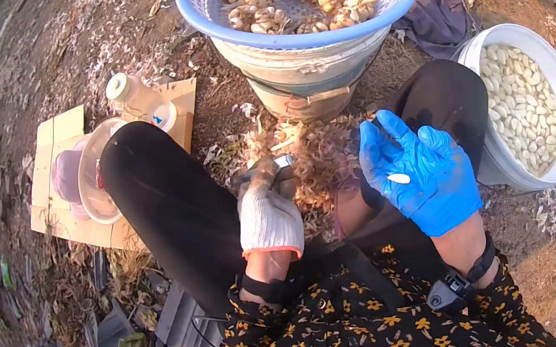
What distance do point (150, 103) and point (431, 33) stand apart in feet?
2.758

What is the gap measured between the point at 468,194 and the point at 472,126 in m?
0.110

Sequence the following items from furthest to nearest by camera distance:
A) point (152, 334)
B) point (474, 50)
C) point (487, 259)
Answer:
point (152, 334)
point (474, 50)
point (487, 259)

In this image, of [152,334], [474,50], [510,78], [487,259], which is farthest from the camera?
[152,334]

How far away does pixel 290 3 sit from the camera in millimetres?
380

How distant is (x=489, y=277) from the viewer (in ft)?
0.689

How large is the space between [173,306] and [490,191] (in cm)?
96.3

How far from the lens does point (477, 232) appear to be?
20.5cm

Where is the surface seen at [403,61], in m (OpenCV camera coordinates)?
(0.357, -0.337, 0.657)

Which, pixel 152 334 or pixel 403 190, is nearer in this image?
pixel 403 190

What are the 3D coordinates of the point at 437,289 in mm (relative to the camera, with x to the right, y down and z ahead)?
(152, 123, 209)

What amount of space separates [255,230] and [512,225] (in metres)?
0.795

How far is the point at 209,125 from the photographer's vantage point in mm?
734

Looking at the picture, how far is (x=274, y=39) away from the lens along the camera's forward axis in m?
0.249

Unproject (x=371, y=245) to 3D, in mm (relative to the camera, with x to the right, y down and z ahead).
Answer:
(139, 113, 374)

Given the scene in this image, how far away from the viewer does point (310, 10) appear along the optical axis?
374 mm

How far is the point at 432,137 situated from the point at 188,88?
696 mm

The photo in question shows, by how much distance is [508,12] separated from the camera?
0.622 meters

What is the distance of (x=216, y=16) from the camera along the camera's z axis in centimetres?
35.8

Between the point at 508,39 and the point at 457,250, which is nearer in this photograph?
the point at 457,250

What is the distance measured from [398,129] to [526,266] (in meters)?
0.820

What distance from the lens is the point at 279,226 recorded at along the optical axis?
0.332 meters

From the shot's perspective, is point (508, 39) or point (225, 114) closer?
point (508, 39)
